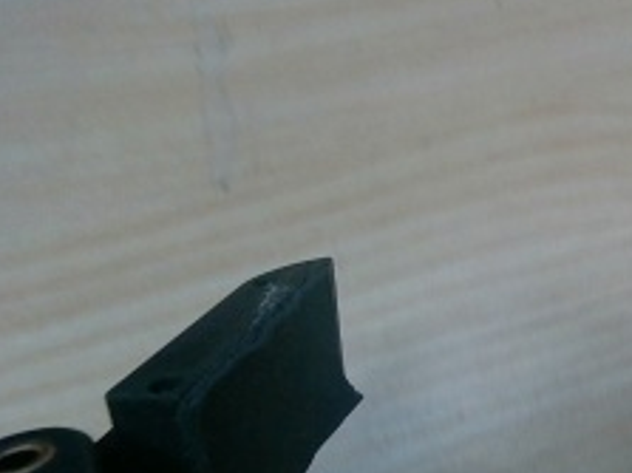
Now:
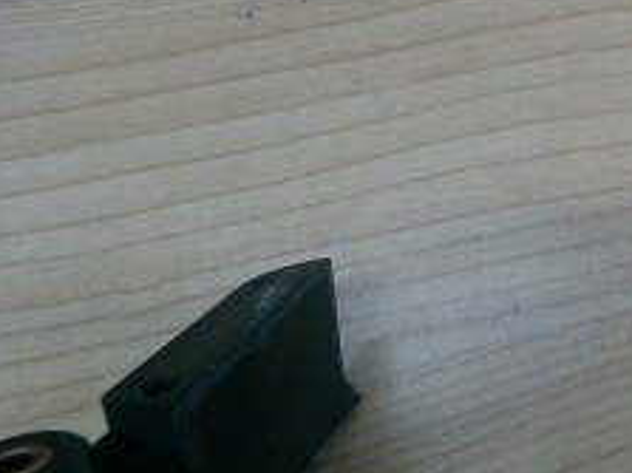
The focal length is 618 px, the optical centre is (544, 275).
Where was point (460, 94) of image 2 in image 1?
[404, 237]
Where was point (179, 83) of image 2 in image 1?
[166, 250]
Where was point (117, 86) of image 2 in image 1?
[113, 258]
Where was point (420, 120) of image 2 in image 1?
[372, 262]
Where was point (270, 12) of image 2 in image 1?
[241, 182]
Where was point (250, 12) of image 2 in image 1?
[225, 183]
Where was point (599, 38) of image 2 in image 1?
[517, 178]
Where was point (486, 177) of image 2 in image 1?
[429, 306]
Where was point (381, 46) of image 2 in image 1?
[336, 202]
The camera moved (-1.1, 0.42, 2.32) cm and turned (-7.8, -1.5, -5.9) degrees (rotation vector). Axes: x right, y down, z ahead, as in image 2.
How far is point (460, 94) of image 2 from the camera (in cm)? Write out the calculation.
Same point in image 1: (404, 237)
Lens distortion: small
Without the rotation = (404, 237) rotated by (7.8, 1.5, 5.9) degrees = (427, 138)
Parallax in y = 138 − 94 = 44 px
Pixels from centre = 138 − 275 = -137 px
Depth = (focal length × move down − pixels from centre × move ahead) ÷ parallax = (618 × 0.42 − (-137) × 2.32) ÷ 44 = (259.56 − (-317.84)) ÷ 44 = 577.4 ÷ 44 = 13.1 cm
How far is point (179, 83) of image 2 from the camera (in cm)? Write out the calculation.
Same point in image 1: (166, 250)
Lens distortion: small
Without the rotation = (166, 250) rotated by (7.8, 1.5, 5.9) degrees = (190, 128)
Parallax in y = 128 − 83 = 45 px
Pixels from centre = 128 − 275 = -147 px
Depth = (focal length × move down − pixels from centre × move ahead) ÷ parallax = (618 × 0.42 − (-147) × 2.32) ÷ 45 = (259.56 − (-341.04)) ÷ 45 = 600.6 ÷ 45 = 13.3 cm
